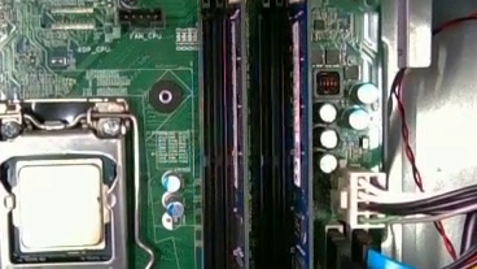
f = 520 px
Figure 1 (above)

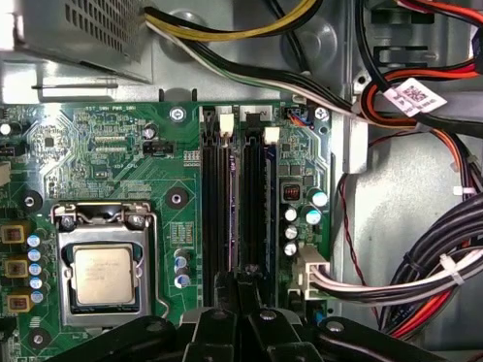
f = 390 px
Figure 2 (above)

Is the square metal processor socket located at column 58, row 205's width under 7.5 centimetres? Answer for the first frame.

Yes.

